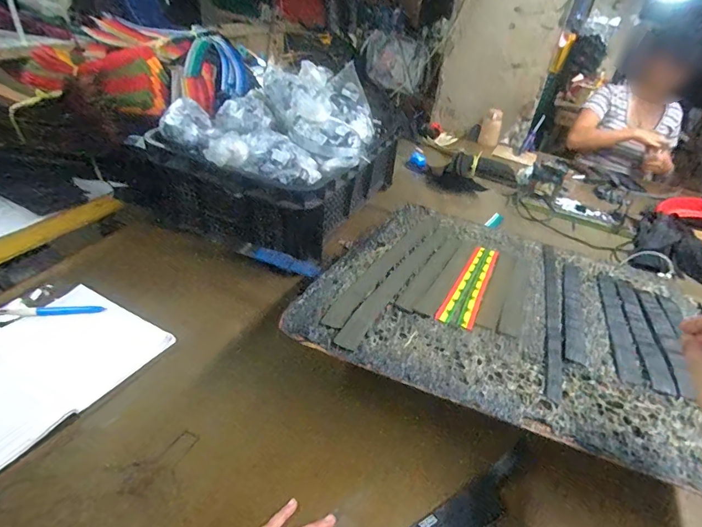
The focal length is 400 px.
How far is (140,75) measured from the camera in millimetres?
994

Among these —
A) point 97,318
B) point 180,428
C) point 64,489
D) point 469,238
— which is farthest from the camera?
point 469,238

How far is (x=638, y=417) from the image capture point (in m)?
0.398

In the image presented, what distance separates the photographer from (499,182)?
1313 mm

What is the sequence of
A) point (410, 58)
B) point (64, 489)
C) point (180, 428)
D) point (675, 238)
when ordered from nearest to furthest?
point (64, 489)
point (180, 428)
point (675, 238)
point (410, 58)

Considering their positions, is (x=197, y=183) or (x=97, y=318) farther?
(x=197, y=183)

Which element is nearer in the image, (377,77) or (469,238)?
(469,238)

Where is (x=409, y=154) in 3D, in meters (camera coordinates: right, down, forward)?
(0.218, -0.395, 1.435)

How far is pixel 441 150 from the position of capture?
1.633 metres

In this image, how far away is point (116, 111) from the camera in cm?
98.9

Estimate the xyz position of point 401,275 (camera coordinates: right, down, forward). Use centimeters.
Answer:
(8.2, 1.8, 61.9)

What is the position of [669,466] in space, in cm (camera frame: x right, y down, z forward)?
(30.2, 19.3, 34.9)

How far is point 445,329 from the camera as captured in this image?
51.0 cm

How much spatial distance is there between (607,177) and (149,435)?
5.652 feet

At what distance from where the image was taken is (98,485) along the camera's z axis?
0.481 meters

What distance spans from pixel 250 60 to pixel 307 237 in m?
1.309

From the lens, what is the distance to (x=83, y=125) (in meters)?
0.965

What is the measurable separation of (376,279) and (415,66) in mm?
2056

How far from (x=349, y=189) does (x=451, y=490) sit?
604 millimetres

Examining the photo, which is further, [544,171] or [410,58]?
[410,58]

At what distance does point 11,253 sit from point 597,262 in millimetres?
1108

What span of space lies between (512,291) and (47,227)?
2.823 feet

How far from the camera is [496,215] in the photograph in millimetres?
1112
